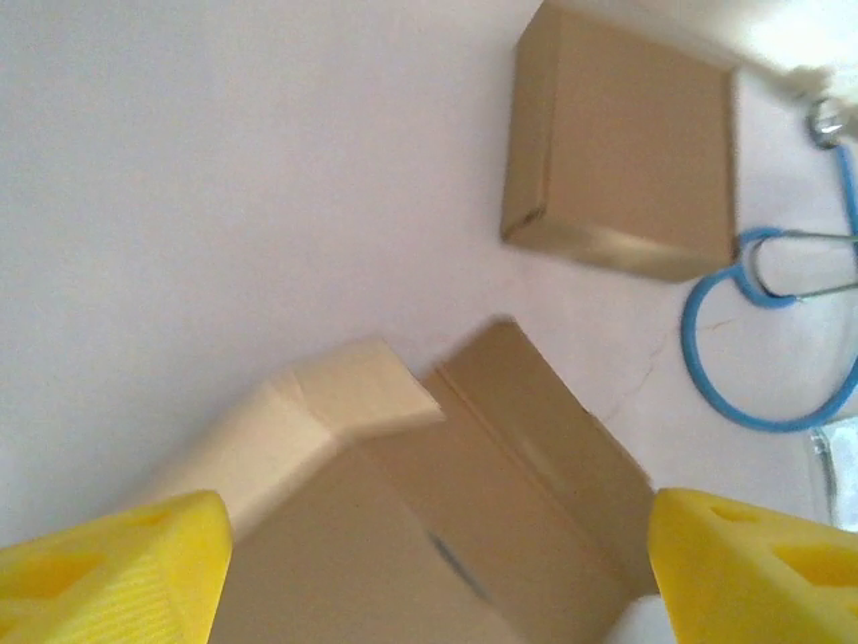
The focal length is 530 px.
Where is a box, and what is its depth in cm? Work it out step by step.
Location: (621, 168)
Edges: (616, 268), (636, 34)
Span in pixels = sqrt((636 - 616)^2 + (268 - 34)^2) = 235 px
True span: about 15.7 cm
Distance = focal length * true span / span in pixels = 530 * 15.7 / 235 = 35.4 cm
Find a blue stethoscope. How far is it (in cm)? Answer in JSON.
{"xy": [823, 128], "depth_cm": 47.2}
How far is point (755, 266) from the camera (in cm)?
42.6
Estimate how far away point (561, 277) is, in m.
0.37
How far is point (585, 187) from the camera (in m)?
0.32
